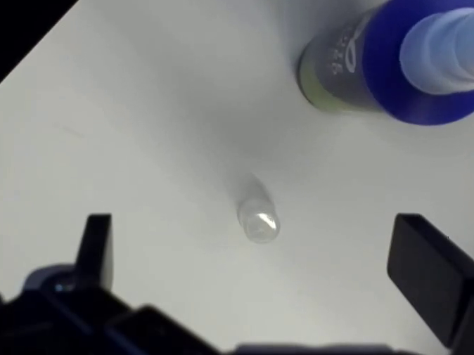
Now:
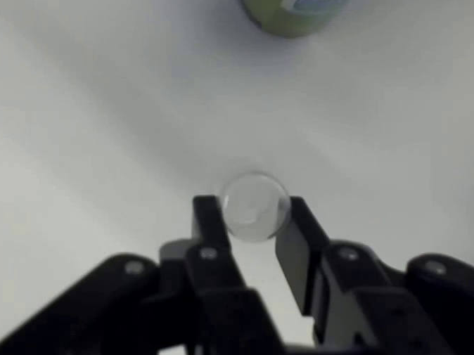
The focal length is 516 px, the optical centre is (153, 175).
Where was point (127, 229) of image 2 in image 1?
[193, 252]
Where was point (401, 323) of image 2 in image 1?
on the gripper
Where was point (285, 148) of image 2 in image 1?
[324, 198]
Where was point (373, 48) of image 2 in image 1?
[400, 125]
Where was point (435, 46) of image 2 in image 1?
[449, 127]
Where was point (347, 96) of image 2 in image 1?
[376, 161]
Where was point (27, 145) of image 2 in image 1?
[118, 182]
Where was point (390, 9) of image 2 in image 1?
hidden
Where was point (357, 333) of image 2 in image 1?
on the gripper
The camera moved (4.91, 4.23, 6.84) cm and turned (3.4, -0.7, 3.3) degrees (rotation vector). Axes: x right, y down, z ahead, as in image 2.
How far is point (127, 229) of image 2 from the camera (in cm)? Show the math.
Match in image 1: (193, 252)
Lens distortion: small
With the camera's turn undone = (193, 252) rotated by (-3.4, 0.7, -3.3) degrees = (205, 281)
Shift in x = 205 - 127 = 78 px
Pixels from centre = 205 - 153 = 52 px
Depth = (focal length * move right - pixels from centre * move ahead) / shift = (516 * 4.91 - 52 * 6.84) / 78 = (2533.56 - 355.68) / 78 = 2177.88 / 78 = 27.9 cm
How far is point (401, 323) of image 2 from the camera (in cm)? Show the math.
Match in image 1: it moves with the camera, so can't triangulate
Estimated depth ≈ 9.4 cm
